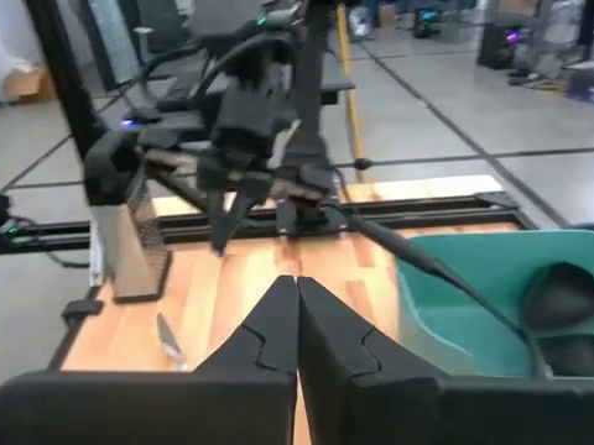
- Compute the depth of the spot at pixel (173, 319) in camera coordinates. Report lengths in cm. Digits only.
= 57.6
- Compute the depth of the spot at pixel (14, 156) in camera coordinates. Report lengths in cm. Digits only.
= 343.4
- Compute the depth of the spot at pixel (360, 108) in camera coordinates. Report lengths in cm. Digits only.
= 418.8
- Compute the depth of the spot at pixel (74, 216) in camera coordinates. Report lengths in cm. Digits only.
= 246.0
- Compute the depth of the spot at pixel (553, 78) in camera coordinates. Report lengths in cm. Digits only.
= 449.4
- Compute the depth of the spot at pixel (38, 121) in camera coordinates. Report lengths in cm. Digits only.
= 431.2
